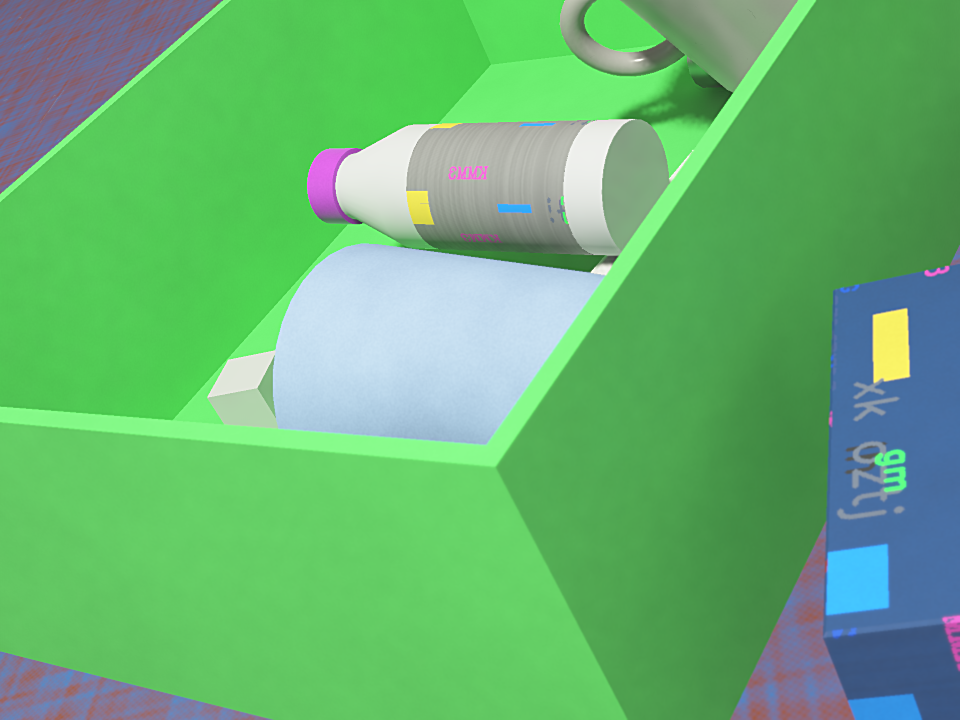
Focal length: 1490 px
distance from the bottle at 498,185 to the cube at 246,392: 127 mm.
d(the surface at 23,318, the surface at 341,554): 248 mm.
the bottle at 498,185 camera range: 519 mm.
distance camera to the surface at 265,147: 650 mm.
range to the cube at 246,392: 562 mm.
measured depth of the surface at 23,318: 555 mm.
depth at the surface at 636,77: 694 mm.
